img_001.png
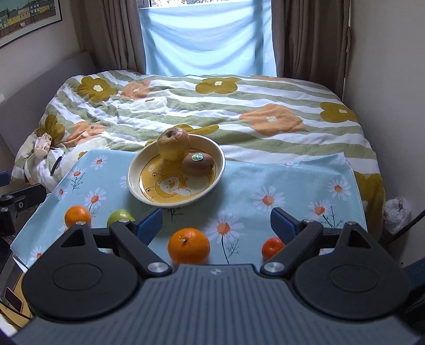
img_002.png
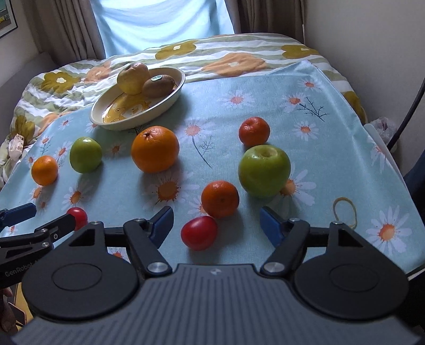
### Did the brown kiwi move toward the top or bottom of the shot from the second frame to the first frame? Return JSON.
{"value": "bottom"}

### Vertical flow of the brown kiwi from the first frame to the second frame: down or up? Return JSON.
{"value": "up"}

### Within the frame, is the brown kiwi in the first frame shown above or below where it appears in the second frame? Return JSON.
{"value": "below"}

